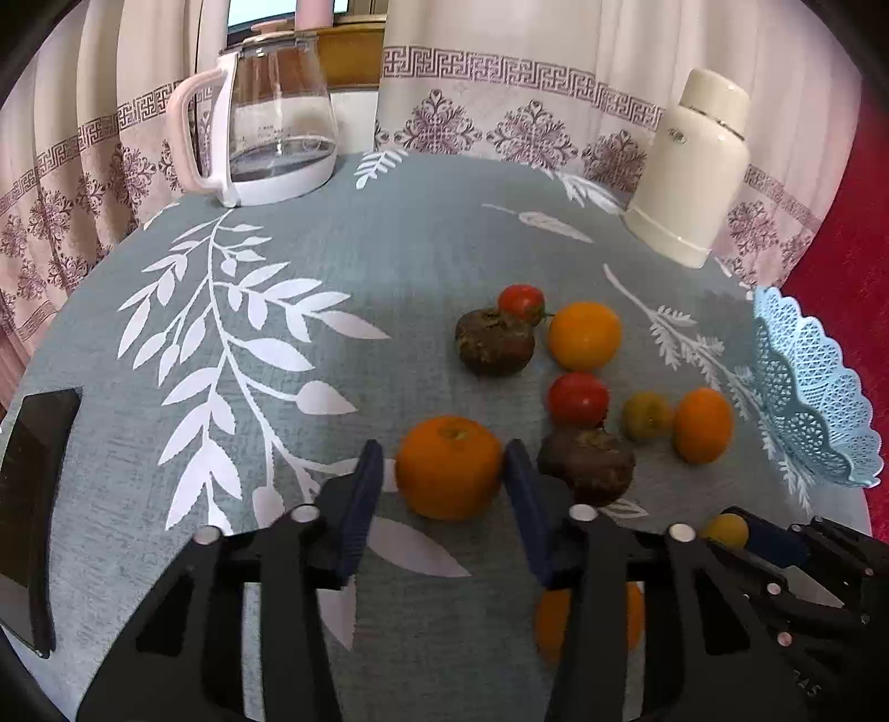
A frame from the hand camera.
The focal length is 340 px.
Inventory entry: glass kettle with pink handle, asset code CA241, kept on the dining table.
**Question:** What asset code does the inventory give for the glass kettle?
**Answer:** CA241

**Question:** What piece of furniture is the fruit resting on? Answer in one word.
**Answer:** table

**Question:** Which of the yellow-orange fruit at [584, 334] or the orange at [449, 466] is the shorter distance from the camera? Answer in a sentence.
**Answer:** In the comparison between the yellow-orange fruit at [584, 334] and the orange at [449, 466], the closer to the camera is the orange.

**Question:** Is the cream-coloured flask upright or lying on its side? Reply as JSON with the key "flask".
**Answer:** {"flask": "upright"}

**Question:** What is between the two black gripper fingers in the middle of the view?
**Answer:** an orange fruit

